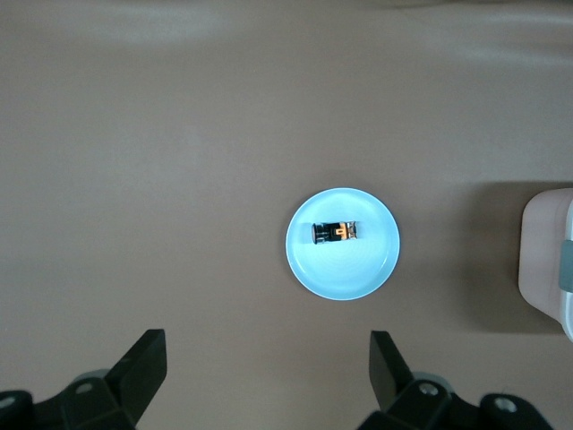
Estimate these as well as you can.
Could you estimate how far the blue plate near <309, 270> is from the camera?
around 23.1 in
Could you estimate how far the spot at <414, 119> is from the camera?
around 22.4 in
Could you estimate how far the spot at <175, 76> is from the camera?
around 22.6 in
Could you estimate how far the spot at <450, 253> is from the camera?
around 23.0 in
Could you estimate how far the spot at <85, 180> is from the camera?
around 23.2 in
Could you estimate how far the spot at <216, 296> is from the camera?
around 23.7 in
